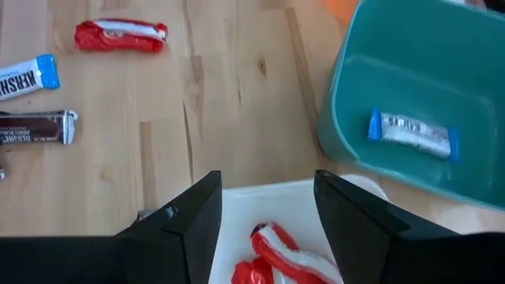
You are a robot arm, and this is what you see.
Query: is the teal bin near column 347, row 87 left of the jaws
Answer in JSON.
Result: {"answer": false}
